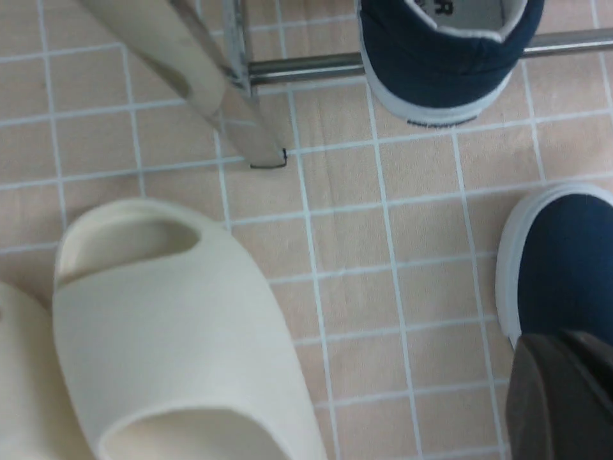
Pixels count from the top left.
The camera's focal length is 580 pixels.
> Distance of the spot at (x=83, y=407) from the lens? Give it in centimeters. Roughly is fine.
27 centimeters.
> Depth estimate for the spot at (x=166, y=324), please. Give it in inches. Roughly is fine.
11 inches.
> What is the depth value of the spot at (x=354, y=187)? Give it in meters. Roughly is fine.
0.35 meters.
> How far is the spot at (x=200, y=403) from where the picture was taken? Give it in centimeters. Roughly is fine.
26 centimeters.
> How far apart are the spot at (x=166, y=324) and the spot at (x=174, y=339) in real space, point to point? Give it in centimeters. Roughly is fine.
1 centimeter.
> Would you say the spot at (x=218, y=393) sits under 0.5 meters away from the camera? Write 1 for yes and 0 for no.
1
